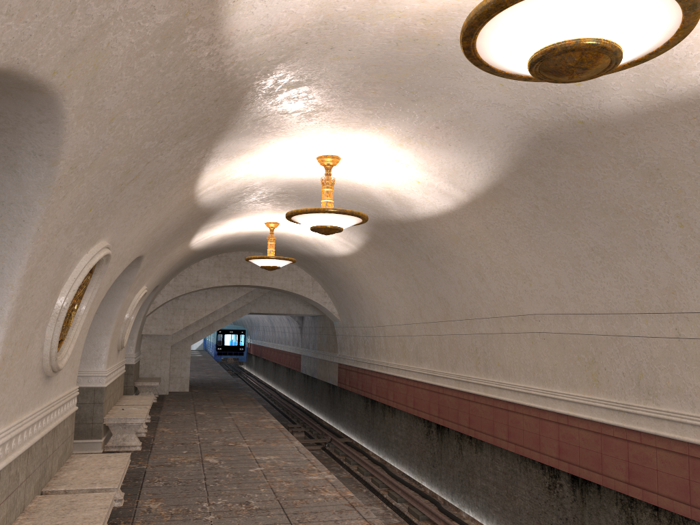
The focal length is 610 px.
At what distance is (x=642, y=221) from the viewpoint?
5.39 meters

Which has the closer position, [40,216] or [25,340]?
[40,216]

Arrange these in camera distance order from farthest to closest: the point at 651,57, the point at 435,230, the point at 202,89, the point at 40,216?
1. the point at 435,230
2. the point at 202,89
3. the point at 40,216
4. the point at 651,57

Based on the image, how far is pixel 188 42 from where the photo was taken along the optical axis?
3.20 meters

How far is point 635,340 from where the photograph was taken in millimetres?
6108

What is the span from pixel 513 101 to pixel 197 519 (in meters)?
4.97

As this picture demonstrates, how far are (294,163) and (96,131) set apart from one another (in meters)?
4.44

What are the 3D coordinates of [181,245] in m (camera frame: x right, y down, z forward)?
(-3.01, -0.31, 10.83)

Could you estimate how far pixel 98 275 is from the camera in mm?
5661

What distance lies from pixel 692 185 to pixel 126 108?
4.14m

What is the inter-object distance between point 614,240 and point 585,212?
1.26 feet

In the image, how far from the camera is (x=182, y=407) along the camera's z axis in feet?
47.9

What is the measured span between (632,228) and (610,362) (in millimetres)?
1699

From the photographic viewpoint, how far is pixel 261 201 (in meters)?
9.77

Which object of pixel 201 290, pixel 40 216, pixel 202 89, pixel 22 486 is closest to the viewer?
pixel 40 216

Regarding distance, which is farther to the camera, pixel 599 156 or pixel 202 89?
pixel 599 156

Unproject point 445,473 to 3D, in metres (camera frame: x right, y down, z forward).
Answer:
(1.68, 3.71, 10.66)

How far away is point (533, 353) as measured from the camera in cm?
792

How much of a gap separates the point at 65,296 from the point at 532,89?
13.2 ft

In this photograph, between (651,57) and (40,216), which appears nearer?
(651,57)

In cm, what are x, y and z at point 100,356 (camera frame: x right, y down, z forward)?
(-383, 144, 929)

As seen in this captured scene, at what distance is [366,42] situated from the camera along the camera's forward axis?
4.34 meters

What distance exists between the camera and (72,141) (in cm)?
304
